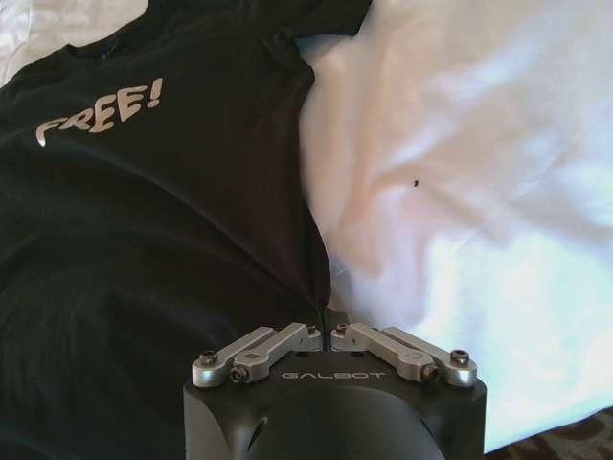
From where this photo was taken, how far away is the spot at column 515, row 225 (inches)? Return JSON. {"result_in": 8.3}
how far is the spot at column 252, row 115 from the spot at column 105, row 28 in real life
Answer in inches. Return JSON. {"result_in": 16.4}
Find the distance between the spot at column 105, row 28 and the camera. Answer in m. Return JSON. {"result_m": 0.565}
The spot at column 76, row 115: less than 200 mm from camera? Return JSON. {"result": false}
